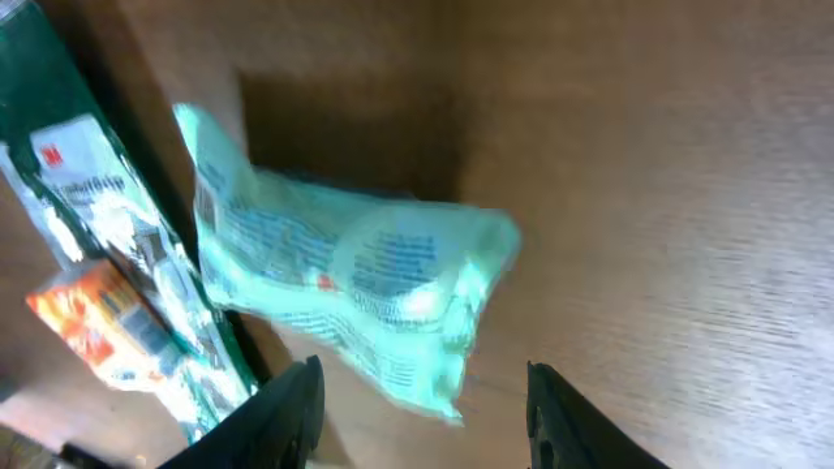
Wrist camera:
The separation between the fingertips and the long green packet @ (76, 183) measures 7.6 inches.
